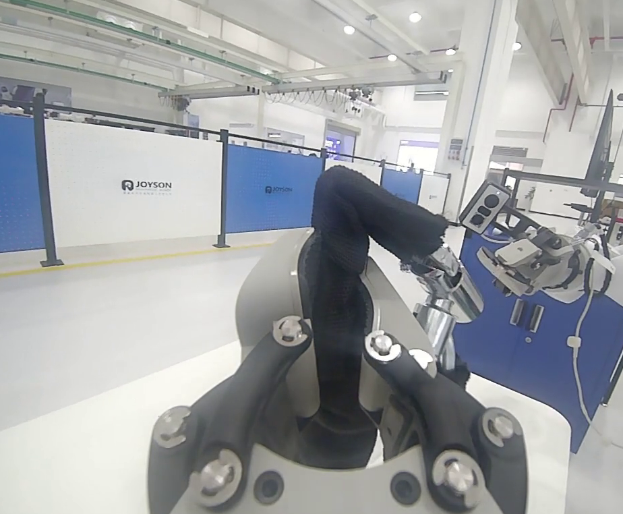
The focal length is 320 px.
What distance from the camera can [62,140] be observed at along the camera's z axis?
7.765ft

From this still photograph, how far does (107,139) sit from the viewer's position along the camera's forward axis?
2.517m

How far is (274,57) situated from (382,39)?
2001 mm

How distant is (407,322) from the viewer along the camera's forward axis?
10.3 centimetres

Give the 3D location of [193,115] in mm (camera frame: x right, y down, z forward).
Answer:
(-2010, -2415, 5690)

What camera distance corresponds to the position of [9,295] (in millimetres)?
2057

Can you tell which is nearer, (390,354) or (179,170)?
(390,354)

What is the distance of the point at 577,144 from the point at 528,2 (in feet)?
9.056

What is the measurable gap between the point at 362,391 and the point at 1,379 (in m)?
1.902

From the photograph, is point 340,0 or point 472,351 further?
point 340,0

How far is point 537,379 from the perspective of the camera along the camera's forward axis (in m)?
1.095

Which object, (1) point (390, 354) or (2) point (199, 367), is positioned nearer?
(1) point (390, 354)

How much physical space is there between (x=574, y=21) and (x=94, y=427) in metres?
6.307

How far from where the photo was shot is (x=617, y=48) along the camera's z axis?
4.550m

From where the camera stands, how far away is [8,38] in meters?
4.237

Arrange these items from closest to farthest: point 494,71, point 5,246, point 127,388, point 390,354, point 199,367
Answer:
point 390,354, point 127,388, point 199,367, point 5,246, point 494,71

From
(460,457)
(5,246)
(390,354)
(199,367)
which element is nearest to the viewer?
(460,457)

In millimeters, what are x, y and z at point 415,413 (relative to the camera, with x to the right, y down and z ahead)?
(25, 38, 75)

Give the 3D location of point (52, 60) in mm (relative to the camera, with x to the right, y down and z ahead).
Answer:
(-3592, -2721, 4540)

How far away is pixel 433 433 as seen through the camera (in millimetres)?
67

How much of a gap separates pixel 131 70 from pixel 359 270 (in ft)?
20.589

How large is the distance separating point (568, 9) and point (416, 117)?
2.516 meters

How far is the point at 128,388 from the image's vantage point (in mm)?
514
